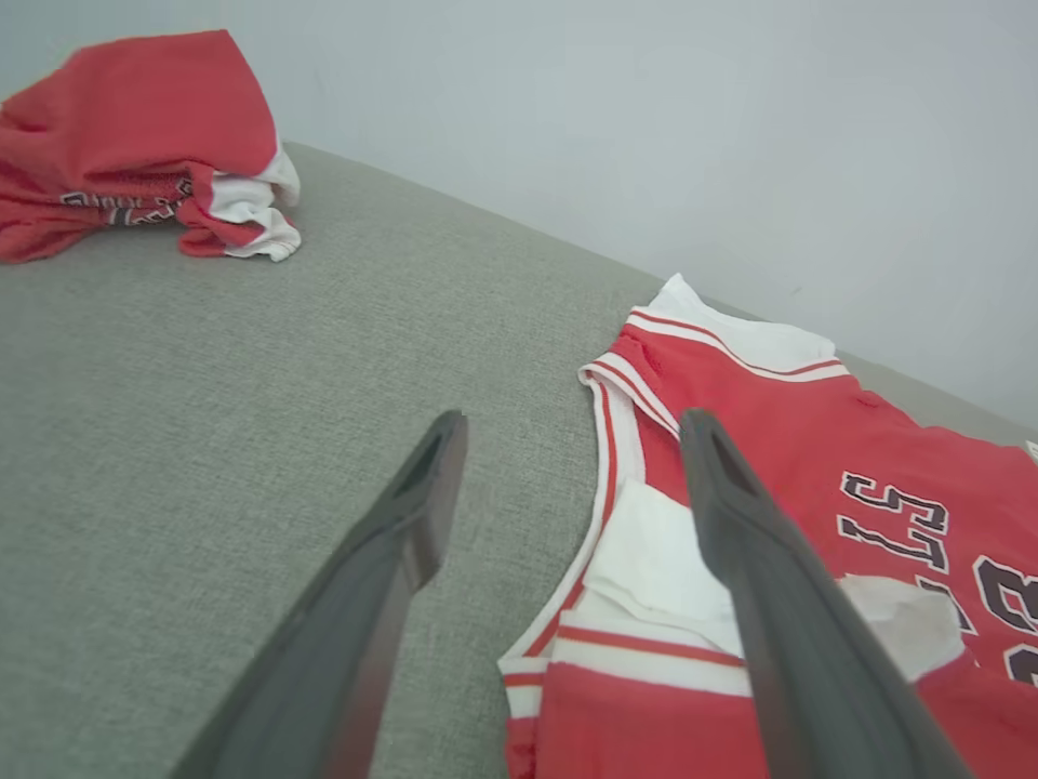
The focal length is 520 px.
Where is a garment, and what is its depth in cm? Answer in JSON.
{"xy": [130, 142], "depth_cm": 22.5}
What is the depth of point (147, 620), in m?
0.14
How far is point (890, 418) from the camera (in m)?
0.34
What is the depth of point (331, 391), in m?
0.22
